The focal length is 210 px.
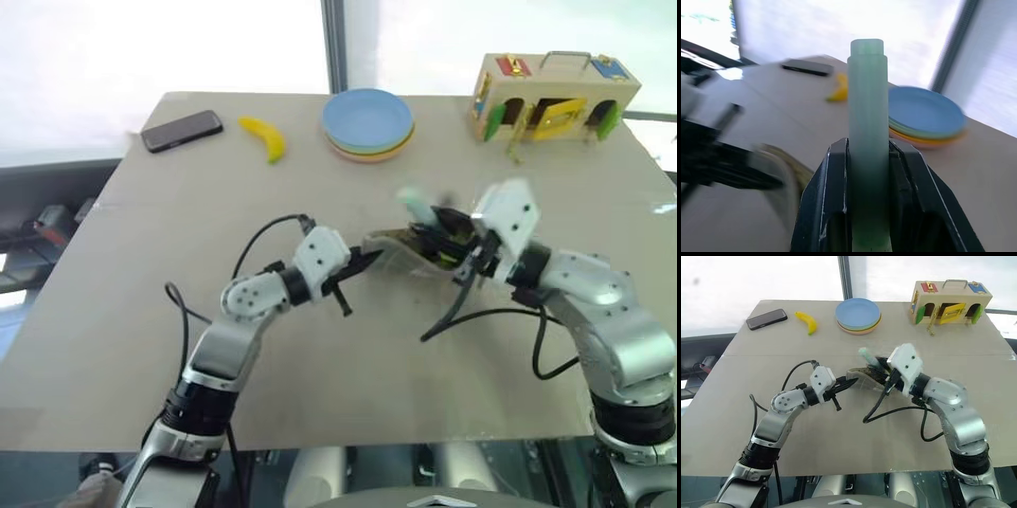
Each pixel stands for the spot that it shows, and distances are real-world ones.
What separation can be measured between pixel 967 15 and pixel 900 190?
758 millimetres

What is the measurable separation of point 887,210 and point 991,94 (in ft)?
2.552

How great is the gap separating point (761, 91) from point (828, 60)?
35.8cm

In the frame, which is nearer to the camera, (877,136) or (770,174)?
(877,136)

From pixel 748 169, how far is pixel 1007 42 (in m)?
0.761

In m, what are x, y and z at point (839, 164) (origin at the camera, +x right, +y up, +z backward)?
(-0.003, -0.013, -0.070)

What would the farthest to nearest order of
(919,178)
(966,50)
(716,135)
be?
(966,50) → (716,135) → (919,178)

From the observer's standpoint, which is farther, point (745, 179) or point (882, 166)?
point (745, 179)

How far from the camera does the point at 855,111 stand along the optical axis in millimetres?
79

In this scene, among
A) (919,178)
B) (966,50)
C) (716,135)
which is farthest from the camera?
(966,50)

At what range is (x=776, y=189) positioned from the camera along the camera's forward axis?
0.216 m

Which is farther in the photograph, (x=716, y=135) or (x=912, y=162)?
(x=716, y=135)

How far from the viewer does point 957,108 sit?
467 millimetres

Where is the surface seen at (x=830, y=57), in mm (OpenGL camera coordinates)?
(-67, 280, -843)

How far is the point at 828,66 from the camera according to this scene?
72.0 cm

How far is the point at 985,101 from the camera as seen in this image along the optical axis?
0.701 metres

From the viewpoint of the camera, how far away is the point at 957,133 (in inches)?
15.63

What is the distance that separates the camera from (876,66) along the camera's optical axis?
7.7 centimetres

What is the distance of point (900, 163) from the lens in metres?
0.073

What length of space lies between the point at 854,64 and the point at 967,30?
2.433 ft

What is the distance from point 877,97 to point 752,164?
0.585 feet

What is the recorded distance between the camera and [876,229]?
0.255 ft

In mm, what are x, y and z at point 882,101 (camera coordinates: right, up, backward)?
(14, 9, -78)
